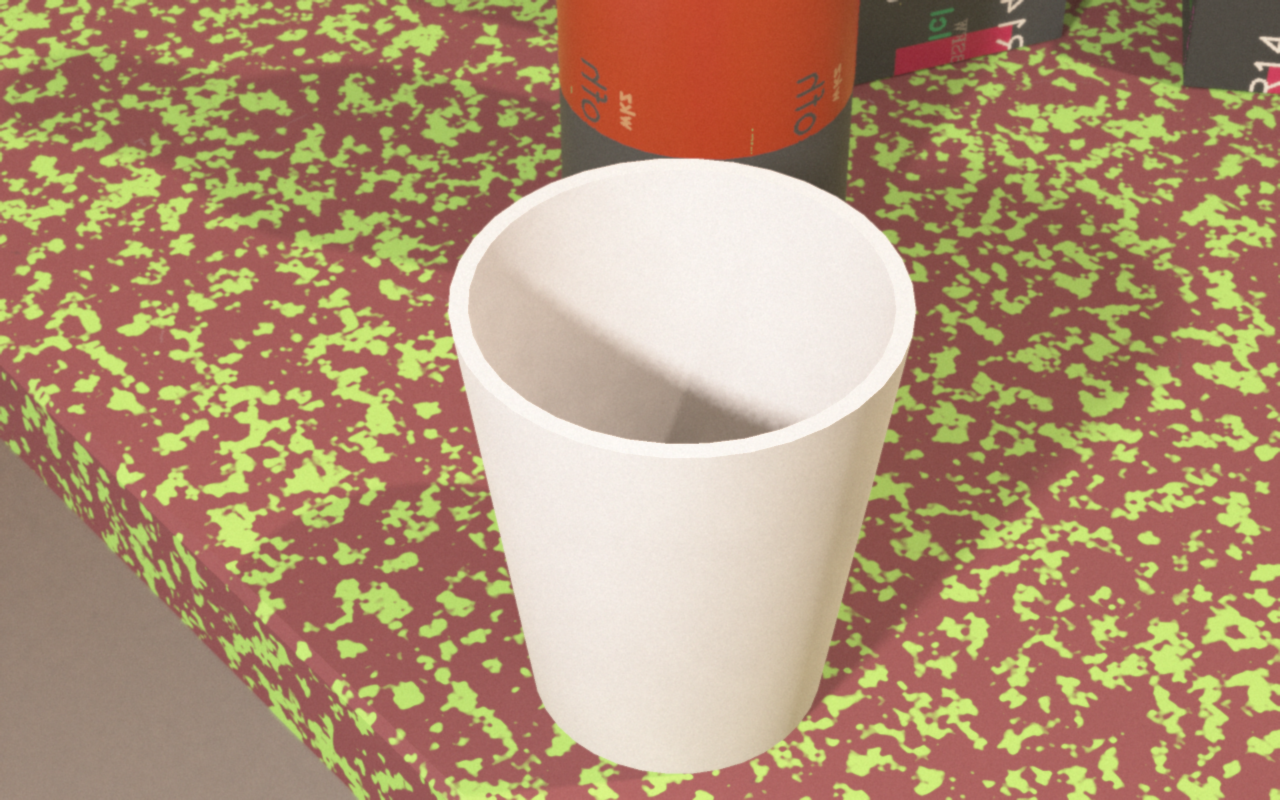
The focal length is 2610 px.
How much distance separates the camera from the cup near <680, 346>, in inches?
Depth: 17.8 in.

How much distance separates the camera from the surface at <491, 7>, in inches?
Depth: 24.4 in.

How much distance separates the camera from the surface at <1258, 23>, in inches?
Depth: 22.8 in.

How much distance separates the camera from the surface at <942, 47>, in inches?
Depth: 23.5 in.

How much distance separates the camera from the surface at <1009, 724>, in inches?
Depth: 17.8 in.

